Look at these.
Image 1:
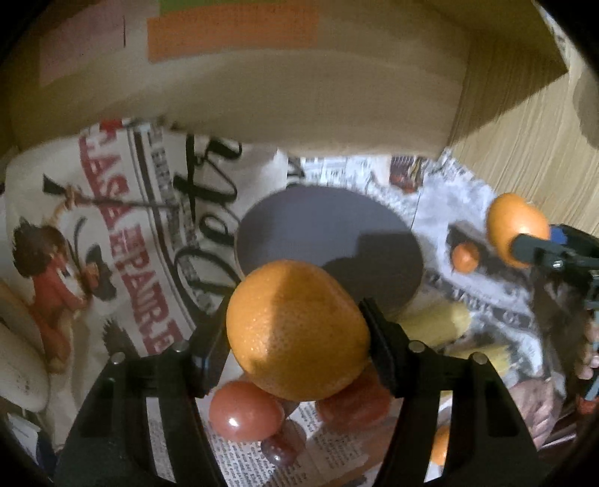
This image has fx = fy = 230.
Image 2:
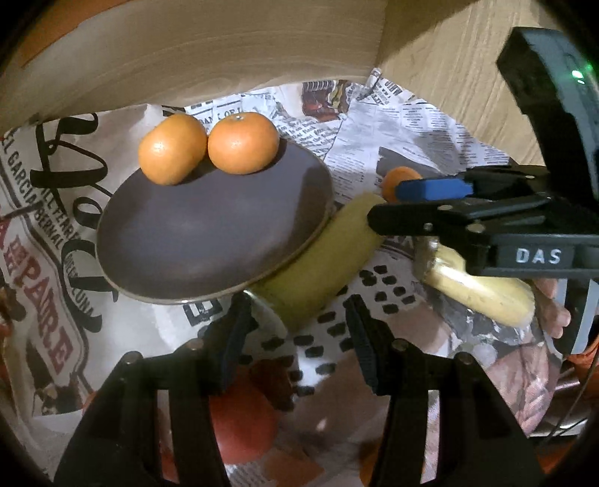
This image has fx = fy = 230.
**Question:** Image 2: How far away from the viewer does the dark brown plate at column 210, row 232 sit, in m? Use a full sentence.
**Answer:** The depth of the dark brown plate at column 210, row 232 is 0.158 m.

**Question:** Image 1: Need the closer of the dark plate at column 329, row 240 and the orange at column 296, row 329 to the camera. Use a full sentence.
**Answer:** Comparing the dark plate at column 329, row 240 with the orange at column 296, row 329, the nearer to the camera is the orange.

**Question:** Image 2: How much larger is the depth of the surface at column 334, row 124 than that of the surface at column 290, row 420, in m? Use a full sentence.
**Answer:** Depth-wise, the surface at column 334, row 124 exceeds the surface at column 290, row 420 by 0.185 m.

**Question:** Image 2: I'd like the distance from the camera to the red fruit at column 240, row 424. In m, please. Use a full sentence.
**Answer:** The range from the camera to the red fruit at column 240, row 424 is 0.068 m.

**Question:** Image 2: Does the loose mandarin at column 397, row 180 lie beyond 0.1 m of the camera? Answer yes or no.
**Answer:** yes

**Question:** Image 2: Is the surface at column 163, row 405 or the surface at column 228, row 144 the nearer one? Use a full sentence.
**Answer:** Of the surface at column 163, row 405 and the surface at column 228, row 144, the camera is closer to the surface at column 163, row 405.

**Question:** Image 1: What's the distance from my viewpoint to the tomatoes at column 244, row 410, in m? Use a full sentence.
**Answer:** The range from the camera to the tomatoes at column 244, row 410 is 0.102 m.

